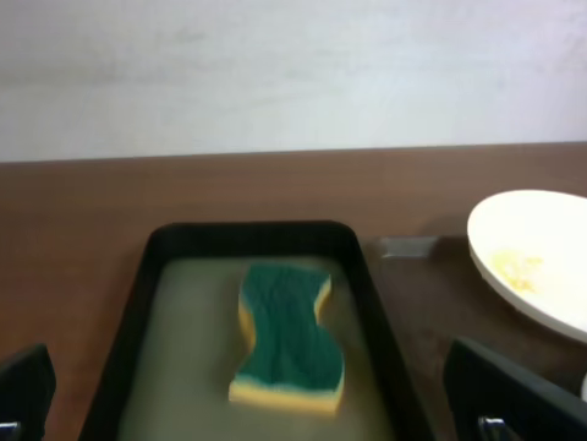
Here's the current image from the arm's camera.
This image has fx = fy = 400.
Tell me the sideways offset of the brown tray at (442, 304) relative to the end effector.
16.4 cm to the right
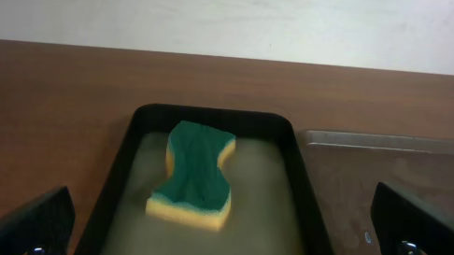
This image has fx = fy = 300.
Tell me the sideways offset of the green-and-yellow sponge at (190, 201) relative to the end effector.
3.0 cm to the left
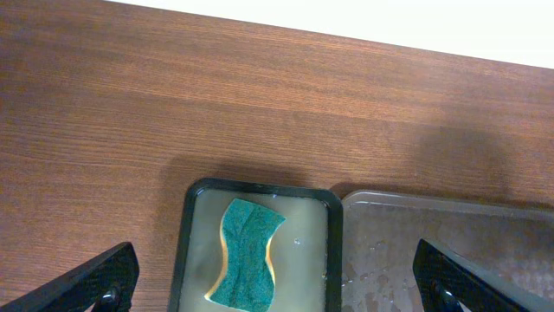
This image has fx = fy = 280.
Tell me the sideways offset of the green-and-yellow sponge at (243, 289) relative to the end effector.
3.7 cm to the left
